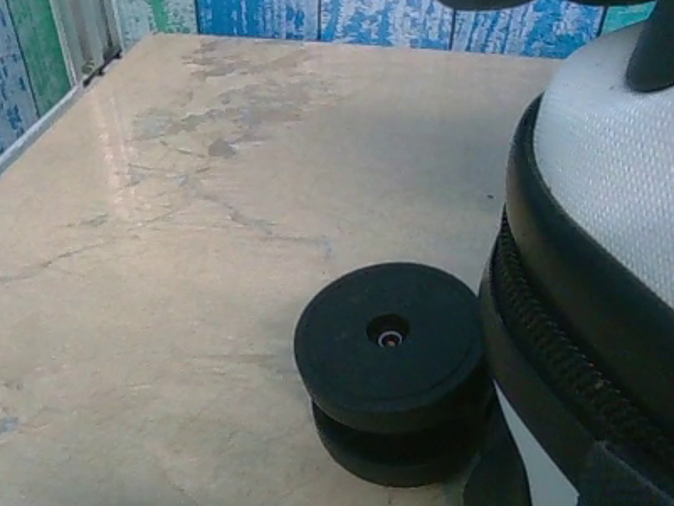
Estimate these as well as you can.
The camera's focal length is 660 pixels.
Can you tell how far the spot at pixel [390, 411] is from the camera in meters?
about 0.181 m
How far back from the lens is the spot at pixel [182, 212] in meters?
about 0.312 m
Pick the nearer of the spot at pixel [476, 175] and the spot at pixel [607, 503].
the spot at pixel [607, 503]
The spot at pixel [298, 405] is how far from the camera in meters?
about 0.226 m
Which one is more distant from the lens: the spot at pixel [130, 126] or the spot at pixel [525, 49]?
the spot at pixel [525, 49]
